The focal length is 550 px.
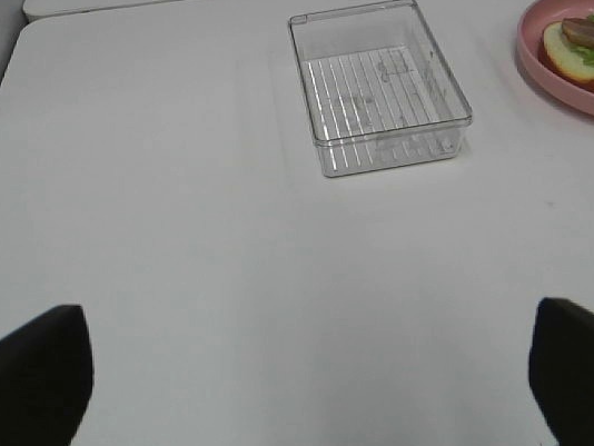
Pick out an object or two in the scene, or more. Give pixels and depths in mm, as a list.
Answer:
- white table (180, 231): 460 mm

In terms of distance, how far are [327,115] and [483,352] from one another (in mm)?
268

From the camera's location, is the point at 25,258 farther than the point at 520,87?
No

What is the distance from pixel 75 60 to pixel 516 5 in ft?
1.66

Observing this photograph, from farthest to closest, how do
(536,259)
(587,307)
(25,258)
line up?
(25,258) > (536,259) > (587,307)

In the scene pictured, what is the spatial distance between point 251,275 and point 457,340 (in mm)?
158

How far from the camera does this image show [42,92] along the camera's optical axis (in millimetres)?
591

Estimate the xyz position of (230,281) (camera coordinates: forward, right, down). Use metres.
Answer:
(0.426, -0.051, 0.045)

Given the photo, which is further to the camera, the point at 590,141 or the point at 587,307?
the point at 590,141

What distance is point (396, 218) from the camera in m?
0.45

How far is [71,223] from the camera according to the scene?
47.6 centimetres

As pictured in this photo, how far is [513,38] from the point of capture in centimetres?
58.2

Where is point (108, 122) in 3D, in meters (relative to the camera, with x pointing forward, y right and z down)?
(0.553, -0.189, -0.100)

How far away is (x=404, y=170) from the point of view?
1.574 feet

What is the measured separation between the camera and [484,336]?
0.38 m

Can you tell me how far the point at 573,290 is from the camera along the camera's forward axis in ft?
1.29

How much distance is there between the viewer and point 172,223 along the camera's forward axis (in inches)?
18.37

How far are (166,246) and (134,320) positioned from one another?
0.221 feet
